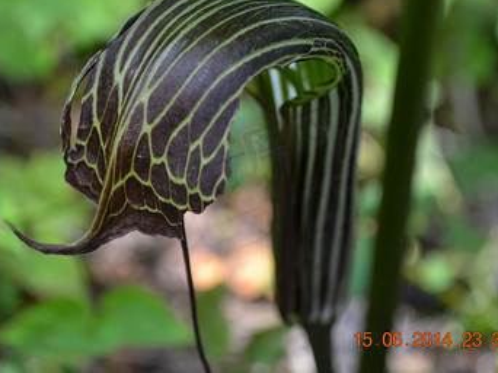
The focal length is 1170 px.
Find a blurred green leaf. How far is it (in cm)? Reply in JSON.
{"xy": [93, 327], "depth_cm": 50.3}
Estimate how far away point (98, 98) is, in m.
0.35
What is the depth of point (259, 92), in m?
0.40
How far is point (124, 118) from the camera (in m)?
0.34
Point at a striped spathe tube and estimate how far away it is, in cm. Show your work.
Pixel: (192, 121)
Edges: (99, 51), (353, 209)
Size in pixels = sqrt((353 - 99)^2 + (209 - 51)^2) = 299 px
Actual size ≈ 8.8 cm
Depth = focal length * actual size / size in pixels = 1170 * 8.8 / 299 = 34.4 cm
